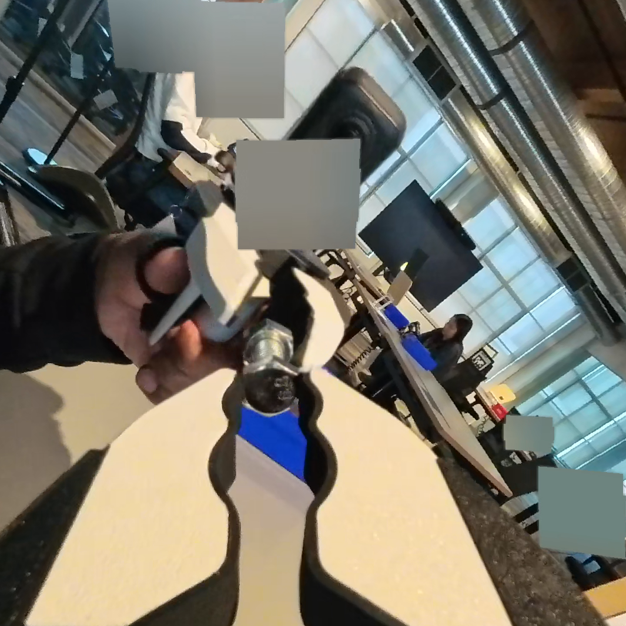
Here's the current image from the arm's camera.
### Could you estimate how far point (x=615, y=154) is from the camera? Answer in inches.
Around 199.4 in.

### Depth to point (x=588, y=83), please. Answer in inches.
Around 184.2 in.

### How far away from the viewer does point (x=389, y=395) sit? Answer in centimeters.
Around 358.8 cm.

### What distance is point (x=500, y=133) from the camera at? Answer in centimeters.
Around 562.1 cm.

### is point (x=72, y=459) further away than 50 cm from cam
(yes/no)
No.

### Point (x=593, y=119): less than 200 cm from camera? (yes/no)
No.

